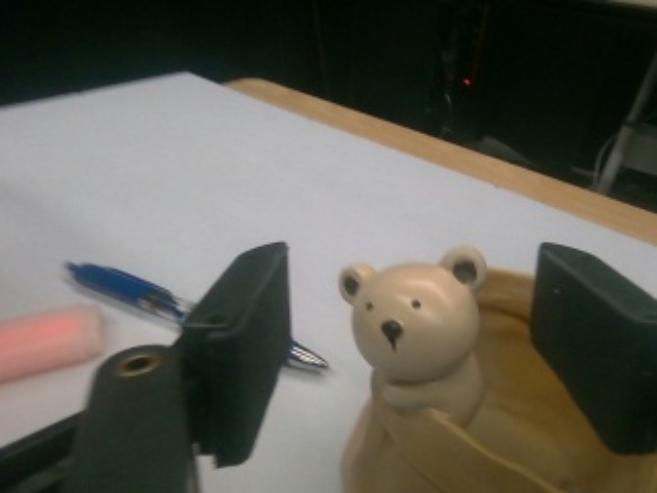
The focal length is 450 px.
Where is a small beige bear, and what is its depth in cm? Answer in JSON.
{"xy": [411, 300], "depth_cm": 8.9}
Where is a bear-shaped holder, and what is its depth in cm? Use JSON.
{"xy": [518, 444], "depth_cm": 15.4}
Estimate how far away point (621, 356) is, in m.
0.068
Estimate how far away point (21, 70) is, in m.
0.803
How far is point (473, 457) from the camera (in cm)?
9.1
